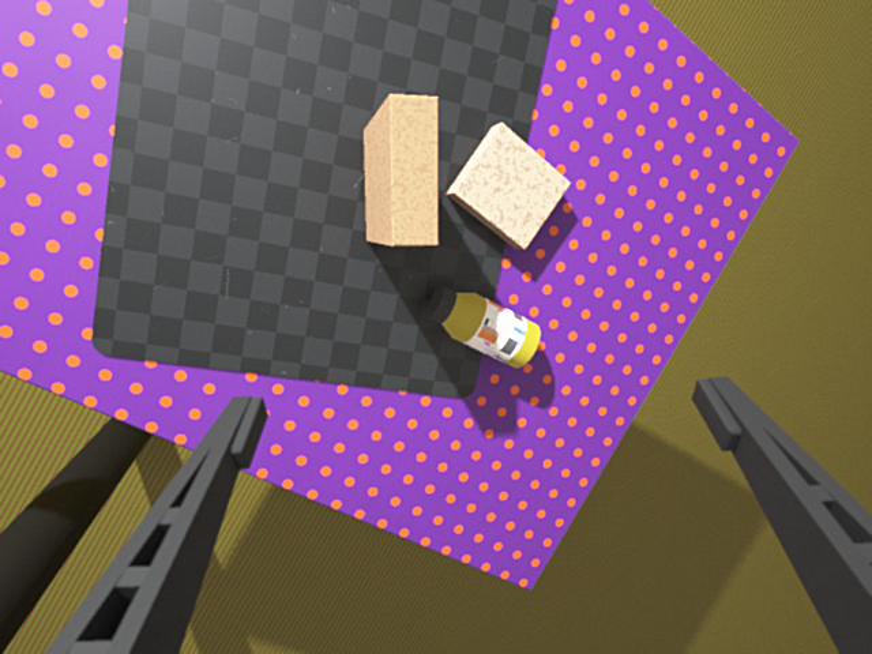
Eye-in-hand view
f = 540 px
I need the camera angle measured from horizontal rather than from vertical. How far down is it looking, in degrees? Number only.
72

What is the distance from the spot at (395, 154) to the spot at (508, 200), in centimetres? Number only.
16.0

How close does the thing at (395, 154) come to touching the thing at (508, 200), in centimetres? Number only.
4.1

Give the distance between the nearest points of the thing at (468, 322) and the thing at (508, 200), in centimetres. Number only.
5.4

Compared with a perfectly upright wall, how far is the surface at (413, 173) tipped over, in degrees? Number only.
90

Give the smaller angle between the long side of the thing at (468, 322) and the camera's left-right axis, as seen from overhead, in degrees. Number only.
27

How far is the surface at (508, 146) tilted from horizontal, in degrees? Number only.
0

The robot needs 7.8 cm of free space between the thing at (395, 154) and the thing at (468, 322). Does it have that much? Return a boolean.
false

